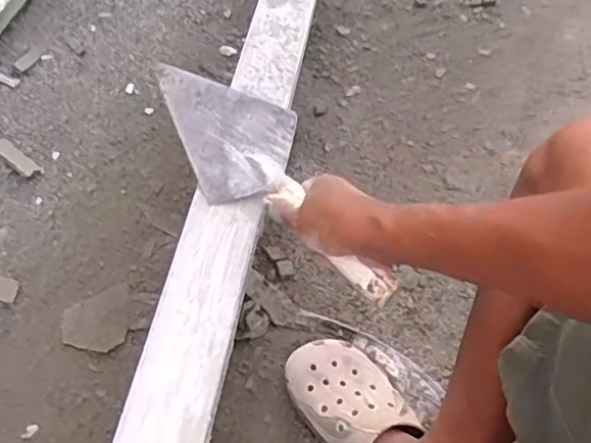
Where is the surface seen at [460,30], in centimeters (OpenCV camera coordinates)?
(29.5, -34.2, 107.1)

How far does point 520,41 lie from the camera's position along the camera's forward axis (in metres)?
1.05

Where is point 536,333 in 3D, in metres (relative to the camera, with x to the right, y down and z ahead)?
(0.200, 0.093, 0.499)

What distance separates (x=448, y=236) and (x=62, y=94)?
76.1 centimetres

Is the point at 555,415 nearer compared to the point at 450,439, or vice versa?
the point at 555,415

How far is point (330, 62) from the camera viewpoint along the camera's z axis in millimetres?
1046

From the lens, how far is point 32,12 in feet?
3.38

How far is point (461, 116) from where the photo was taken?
97.1 cm

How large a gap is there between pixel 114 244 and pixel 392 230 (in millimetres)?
504

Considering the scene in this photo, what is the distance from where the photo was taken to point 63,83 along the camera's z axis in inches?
38.75

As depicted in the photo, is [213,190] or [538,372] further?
[213,190]

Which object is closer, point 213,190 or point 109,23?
point 213,190

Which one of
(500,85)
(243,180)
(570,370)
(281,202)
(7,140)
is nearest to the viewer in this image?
(570,370)

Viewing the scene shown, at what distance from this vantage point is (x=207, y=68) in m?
1.03

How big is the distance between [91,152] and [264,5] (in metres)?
0.34

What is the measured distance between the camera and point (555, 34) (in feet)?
3.45

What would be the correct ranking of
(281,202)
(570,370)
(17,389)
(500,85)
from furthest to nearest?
(500,85), (17,389), (281,202), (570,370)

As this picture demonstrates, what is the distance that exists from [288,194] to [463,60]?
1.989 ft

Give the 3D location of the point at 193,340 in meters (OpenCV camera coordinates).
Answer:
(-0.097, 0.112, 0.567)

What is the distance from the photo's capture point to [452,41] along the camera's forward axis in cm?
105.8

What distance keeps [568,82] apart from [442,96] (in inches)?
8.15

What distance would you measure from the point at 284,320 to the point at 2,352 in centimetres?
35.7

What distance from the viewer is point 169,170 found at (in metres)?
0.91
